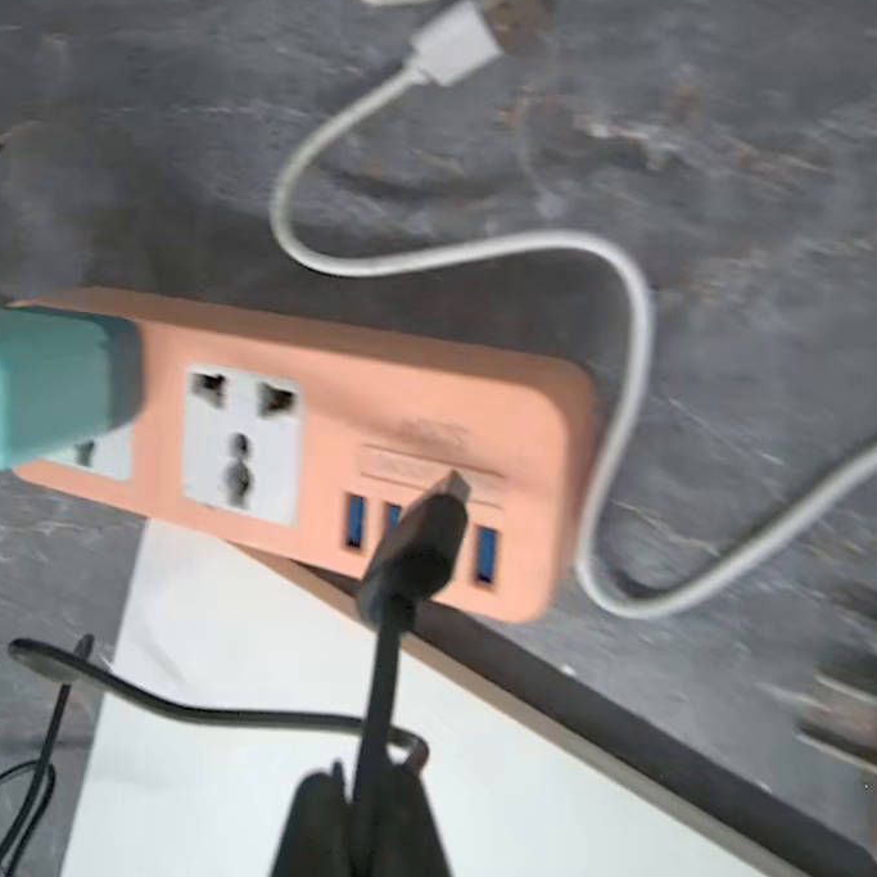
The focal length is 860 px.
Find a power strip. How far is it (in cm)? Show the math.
Pixel: (292, 432)
Edge pixels: (282, 555), (321, 322)
Size in pixels = √((321 − 282)² + (555 − 322)²) = 236 px
Real size ≈ 5.3 cm
Distance from the camera = focal length × real size / size in pixels = 860 × 5.3 / 236 = 19.3 cm
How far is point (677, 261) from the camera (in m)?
0.19
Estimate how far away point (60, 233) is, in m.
0.27
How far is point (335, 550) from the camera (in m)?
0.20
